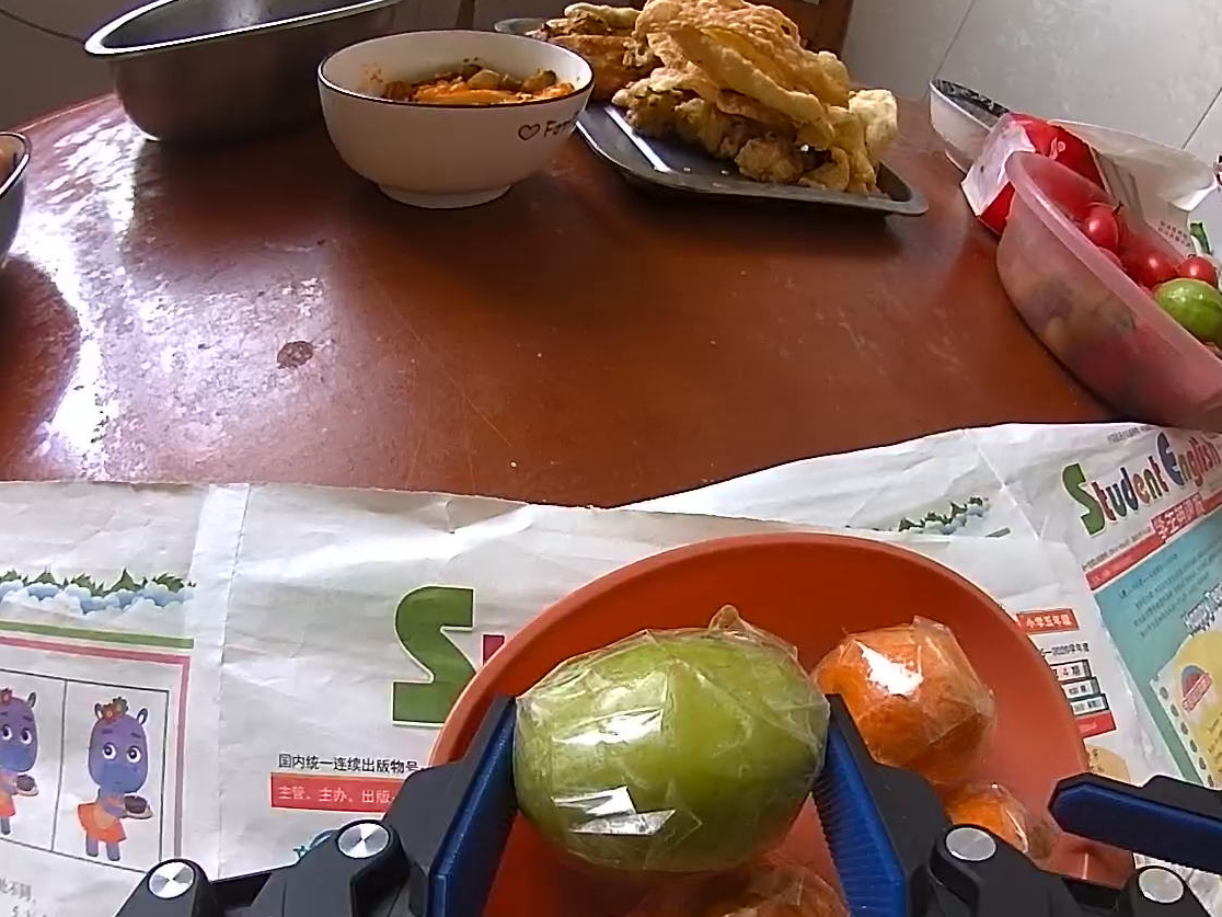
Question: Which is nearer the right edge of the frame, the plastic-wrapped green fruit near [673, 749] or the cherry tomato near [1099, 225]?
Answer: The cherry tomato

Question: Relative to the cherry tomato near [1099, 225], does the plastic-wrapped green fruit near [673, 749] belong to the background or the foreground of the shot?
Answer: The foreground

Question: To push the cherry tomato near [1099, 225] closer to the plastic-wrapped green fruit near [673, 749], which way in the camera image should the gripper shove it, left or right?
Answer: Left

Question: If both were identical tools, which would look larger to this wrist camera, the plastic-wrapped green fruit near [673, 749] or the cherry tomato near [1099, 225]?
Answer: The plastic-wrapped green fruit

